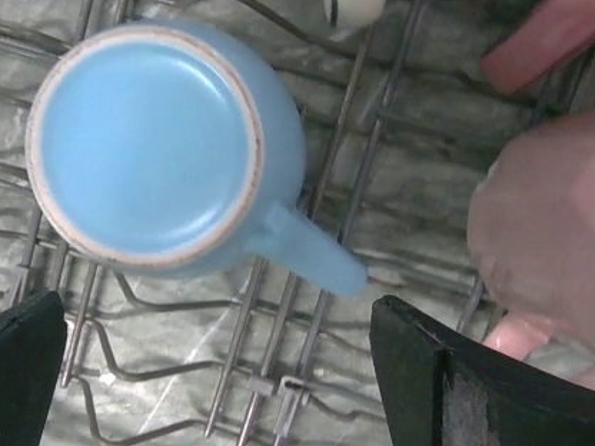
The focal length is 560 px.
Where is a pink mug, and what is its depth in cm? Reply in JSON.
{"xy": [585, 228], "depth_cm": 13.6}
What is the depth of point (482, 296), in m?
0.23
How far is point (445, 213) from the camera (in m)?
0.23
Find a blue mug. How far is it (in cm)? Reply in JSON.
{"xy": [149, 142], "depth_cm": 13.2}
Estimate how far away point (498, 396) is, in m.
0.08
